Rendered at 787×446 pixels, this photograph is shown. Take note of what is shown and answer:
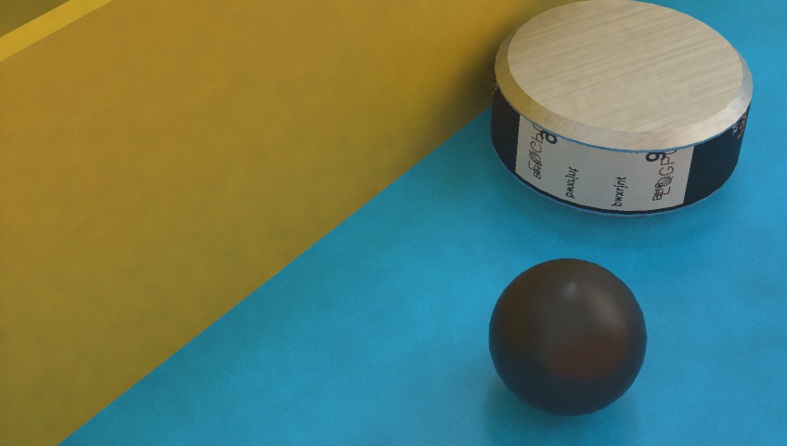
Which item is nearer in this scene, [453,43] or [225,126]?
[225,126]

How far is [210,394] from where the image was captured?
374 mm

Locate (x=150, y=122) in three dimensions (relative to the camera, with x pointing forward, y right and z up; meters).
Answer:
(0.334, -0.061, 0.025)

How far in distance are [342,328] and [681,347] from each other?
0.327 feet

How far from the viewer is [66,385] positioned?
0.35 metres

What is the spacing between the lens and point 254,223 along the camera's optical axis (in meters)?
0.39

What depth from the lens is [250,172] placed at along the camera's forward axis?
37.7 cm

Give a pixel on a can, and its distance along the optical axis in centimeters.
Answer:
[619,108], 41.8 centimeters

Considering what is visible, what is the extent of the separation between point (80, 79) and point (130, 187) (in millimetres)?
39

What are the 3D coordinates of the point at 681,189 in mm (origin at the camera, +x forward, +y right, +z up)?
(422, 92, 11)

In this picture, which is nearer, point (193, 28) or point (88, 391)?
point (193, 28)

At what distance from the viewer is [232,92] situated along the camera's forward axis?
0.35m

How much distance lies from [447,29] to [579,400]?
141mm

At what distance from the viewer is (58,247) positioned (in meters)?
0.33

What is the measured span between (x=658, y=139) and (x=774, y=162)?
0.07 m

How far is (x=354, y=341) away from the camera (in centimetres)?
38.9

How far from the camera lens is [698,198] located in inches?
16.91
